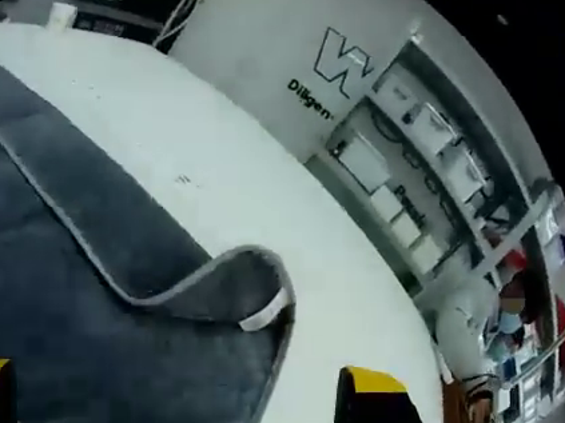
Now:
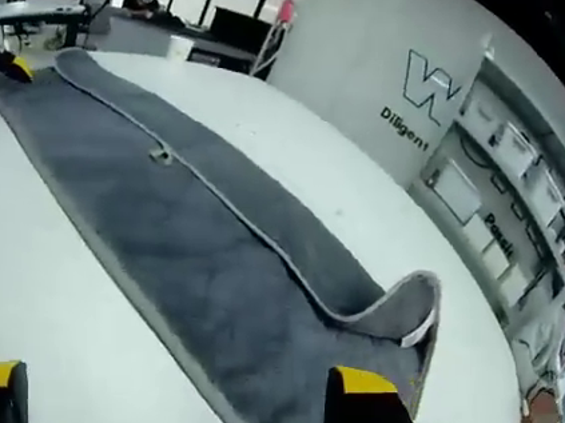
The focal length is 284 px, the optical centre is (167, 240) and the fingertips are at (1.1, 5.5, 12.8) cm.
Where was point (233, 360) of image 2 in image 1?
out of view
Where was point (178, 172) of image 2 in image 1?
out of view
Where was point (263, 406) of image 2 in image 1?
[31, 403]
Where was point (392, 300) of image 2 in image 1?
[209, 281]
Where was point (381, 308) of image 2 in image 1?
[194, 290]
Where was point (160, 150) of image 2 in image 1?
out of view
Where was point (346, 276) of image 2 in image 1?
[160, 252]
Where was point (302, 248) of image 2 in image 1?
[102, 221]
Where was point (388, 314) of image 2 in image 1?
[210, 296]
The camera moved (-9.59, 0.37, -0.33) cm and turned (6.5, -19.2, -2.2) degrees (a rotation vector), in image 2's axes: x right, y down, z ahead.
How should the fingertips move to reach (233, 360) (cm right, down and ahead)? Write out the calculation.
Match in image 1: out of view, so can't triangulate
Depth by eye ≈ 15.9 cm
Right of the camera ≈ 4.0 cm
Down from the camera ≈ 7.3 cm
Offset = (right, down, depth) - fingertips = (4.0, 7.3, 15.9) - (1.1, 5.5, 12.8) = (2.9, 1.8, 3.1) cm
Is that point where the fingertips would close? no
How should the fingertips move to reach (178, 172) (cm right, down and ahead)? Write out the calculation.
Match in image 1: out of view, so can't triangulate
Depth by eye ≈ 28.6 cm
Right of the camera ≈ 1.1 cm
Down from the camera ≈ -7.0 cm
Offset = (right, down, depth) - fingertips = (1.1, -7.0, 28.6) - (1.1, 5.5, 12.8) = (0.0, -12.5, 15.8) cm
Is that point where the fingertips would close? no
